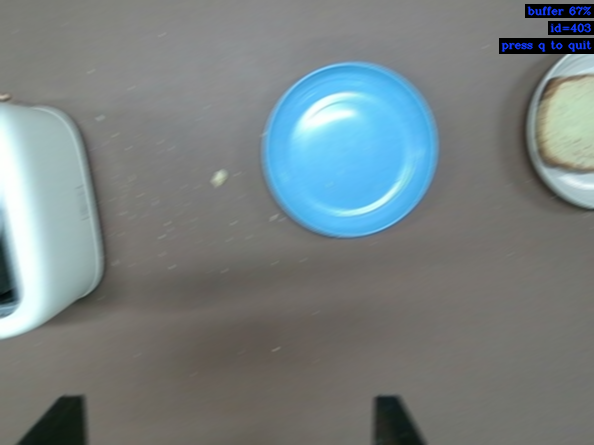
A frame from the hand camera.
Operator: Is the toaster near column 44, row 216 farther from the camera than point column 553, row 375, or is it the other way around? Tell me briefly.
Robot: Point column 553, row 375 lies farther out.
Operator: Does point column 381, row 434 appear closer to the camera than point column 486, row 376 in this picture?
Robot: yep
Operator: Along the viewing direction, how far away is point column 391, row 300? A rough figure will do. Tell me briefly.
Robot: Roughly 24 inches.
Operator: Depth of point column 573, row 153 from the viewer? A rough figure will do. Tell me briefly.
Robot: 23 inches or so.
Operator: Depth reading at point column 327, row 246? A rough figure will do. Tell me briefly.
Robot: Approximately 24 inches.
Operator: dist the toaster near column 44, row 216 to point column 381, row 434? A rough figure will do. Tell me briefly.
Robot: They're about 16 inches apart.
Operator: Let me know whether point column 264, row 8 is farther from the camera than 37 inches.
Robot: nope
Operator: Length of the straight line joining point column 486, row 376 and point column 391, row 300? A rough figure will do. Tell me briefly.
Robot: Looks like 6 inches.
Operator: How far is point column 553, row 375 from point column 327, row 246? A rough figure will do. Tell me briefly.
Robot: Looks like 13 inches.
